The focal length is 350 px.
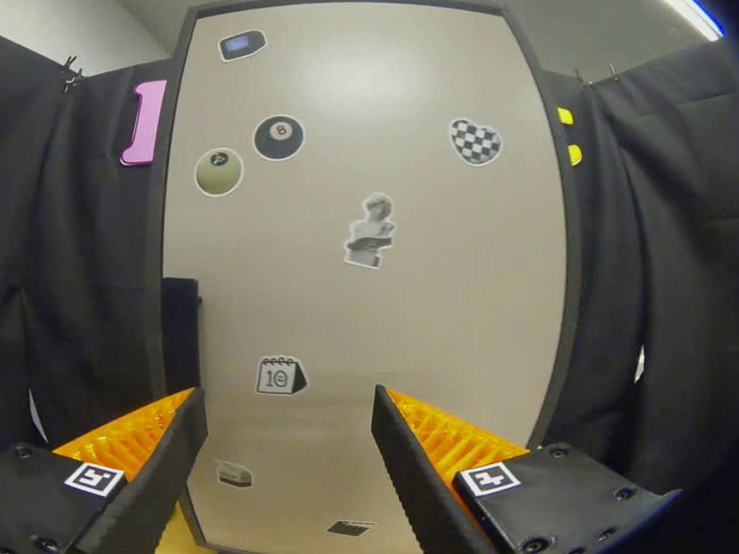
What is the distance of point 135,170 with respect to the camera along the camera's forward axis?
71.7 centimetres

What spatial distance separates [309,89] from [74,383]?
1054 mm

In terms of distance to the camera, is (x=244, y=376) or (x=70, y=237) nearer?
(x=244, y=376)

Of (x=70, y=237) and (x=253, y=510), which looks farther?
(x=70, y=237)

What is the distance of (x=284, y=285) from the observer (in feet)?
0.864

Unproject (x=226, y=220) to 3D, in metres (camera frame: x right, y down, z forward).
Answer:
(-0.117, -0.053, 0.258)

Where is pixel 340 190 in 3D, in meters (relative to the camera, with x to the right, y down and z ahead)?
(-0.022, -0.078, 0.262)

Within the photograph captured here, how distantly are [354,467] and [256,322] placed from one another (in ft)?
0.604

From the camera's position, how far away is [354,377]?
0.270m

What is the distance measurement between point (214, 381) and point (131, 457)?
203mm

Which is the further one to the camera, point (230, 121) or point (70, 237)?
point (70, 237)

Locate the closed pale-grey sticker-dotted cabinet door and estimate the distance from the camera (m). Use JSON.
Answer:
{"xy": [384, 288], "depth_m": 0.267}

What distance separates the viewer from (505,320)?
27.2 cm

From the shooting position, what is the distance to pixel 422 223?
266 mm

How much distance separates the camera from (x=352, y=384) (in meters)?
0.270

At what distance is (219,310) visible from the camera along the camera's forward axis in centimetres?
26.0

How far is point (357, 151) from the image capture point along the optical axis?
0.261 meters

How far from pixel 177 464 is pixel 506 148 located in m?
0.329
